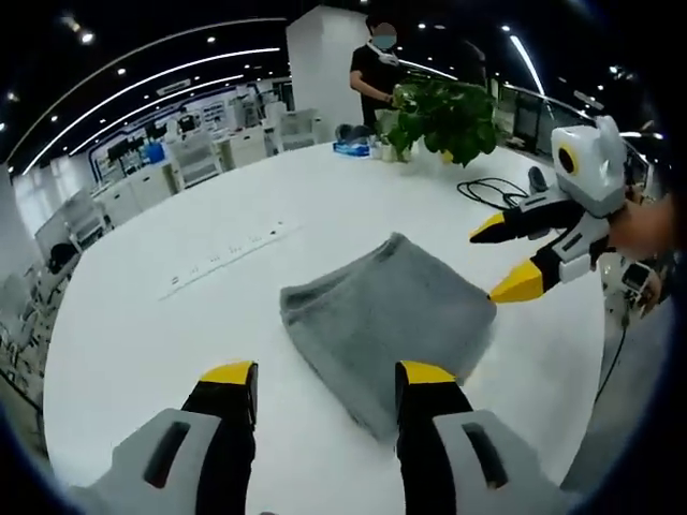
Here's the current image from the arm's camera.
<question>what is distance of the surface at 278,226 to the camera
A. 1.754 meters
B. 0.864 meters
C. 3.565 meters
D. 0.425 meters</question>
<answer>D.</answer>
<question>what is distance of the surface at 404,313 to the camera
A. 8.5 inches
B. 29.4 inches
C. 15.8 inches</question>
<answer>A.</answer>
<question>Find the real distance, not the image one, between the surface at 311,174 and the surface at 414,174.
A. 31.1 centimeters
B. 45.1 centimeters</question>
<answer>A.</answer>
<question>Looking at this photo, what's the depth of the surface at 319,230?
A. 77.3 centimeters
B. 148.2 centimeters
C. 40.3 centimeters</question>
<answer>C.</answer>
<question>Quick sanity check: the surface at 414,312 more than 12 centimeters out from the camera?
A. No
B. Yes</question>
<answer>B.</answer>
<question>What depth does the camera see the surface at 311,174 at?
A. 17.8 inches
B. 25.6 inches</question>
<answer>B.</answer>
